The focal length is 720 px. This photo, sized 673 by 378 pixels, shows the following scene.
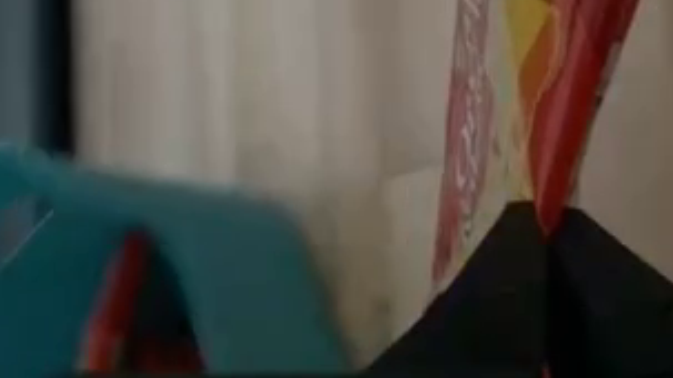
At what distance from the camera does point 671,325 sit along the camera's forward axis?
65 mm

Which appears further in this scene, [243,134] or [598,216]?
[243,134]

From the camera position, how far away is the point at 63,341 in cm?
41.4

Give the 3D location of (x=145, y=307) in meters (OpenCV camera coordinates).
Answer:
(-0.076, 0.048, 0.326)

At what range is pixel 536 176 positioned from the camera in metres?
0.102

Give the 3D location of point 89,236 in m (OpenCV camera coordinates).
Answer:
(-0.112, 0.021, 0.371)

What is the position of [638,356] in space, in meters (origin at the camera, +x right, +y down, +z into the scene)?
(0.026, 0.015, 0.061)

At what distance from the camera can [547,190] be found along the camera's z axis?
0.323ft

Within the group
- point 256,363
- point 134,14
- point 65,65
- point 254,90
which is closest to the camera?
point 256,363

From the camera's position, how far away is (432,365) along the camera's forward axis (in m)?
0.062

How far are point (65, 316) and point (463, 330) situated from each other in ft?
1.234

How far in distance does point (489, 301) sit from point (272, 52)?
31.2cm

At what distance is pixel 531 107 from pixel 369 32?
0.226 meters

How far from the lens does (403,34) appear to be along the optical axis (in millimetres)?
310

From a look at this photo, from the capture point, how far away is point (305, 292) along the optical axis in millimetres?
322

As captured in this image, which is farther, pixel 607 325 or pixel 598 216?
pixel 598 216

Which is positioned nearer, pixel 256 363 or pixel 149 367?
pixel 256 363

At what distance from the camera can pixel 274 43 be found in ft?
1.212

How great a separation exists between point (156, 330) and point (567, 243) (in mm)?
270

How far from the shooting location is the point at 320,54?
1.134ft

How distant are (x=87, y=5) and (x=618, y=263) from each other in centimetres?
48.0

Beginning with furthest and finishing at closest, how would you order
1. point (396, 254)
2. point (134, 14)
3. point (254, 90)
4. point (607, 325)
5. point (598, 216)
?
point (134, 14) → point (254, 90) → point (396, 254) → point (598, 216) → point (607, 325)

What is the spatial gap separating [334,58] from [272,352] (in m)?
0.134
